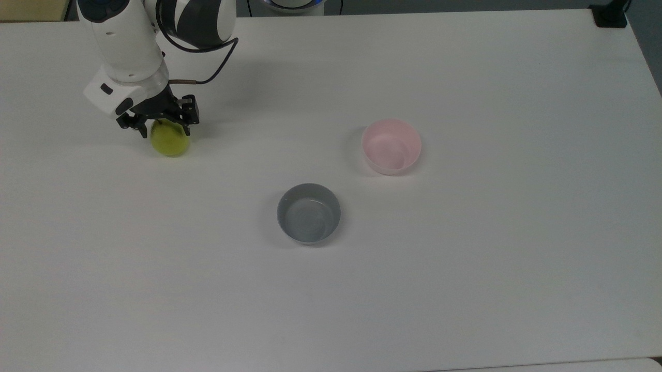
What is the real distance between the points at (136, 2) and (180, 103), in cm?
23.8
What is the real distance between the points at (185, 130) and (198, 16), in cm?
29.6
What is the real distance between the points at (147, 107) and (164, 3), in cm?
18.6
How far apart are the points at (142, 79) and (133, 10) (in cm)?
12.1
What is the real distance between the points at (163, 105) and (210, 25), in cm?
19.1
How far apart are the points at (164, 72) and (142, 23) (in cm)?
11.5
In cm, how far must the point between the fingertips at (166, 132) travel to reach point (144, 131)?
4.0
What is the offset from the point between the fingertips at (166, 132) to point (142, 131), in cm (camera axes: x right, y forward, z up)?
-3.4, -3.1, -0.3
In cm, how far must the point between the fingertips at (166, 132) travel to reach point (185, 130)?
4.6
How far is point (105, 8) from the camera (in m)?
0.579
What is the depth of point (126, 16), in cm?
59.0
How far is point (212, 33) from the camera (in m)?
0.661
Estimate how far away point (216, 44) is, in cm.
68.8
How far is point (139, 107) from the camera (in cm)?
75.9
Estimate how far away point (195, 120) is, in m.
0.859
